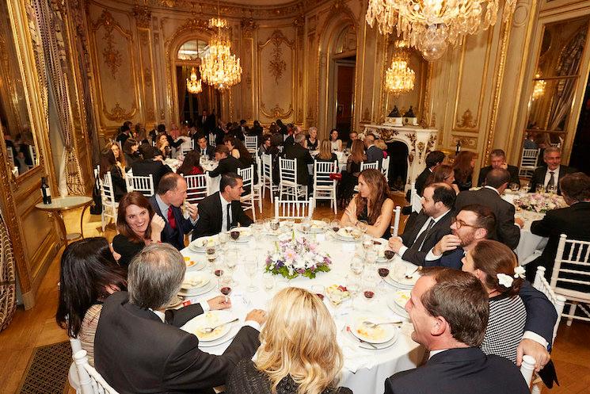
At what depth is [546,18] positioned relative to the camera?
5.48 metres

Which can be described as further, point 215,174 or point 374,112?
point 374,112

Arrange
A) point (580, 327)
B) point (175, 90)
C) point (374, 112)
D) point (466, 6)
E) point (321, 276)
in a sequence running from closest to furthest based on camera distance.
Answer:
point (321, 276)
point (580, 327)
point (466, 6)
point (374, 112)
point (175, 90)

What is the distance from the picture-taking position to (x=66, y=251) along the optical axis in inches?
66.2

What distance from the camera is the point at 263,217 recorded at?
625cm

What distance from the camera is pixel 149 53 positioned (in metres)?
10.7

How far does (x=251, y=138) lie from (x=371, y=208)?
24.5 feet

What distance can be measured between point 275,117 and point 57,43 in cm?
737

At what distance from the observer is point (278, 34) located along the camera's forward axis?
12.0m

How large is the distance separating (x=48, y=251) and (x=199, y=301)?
3371 mm

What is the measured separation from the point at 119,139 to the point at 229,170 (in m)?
5.13

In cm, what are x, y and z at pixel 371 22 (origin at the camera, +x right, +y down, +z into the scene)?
(97, -222, 437)

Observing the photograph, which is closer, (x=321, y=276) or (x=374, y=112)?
(x=321, y=276)

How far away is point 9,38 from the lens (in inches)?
149

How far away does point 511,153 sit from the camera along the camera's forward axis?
20.2 ft

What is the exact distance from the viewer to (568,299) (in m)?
3.01

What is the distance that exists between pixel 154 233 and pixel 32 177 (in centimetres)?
230

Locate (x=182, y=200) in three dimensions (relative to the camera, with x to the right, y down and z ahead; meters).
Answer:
(-1.06, 0.04, 3.22)

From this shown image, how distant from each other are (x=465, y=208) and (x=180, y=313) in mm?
1916

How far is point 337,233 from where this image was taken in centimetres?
293

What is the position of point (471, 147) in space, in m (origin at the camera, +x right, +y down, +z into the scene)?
(3.43, -0.97, 6.66)

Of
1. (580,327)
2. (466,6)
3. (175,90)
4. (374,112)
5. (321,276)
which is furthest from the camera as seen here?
(175,90)

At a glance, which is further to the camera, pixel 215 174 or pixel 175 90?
pixel 175 90
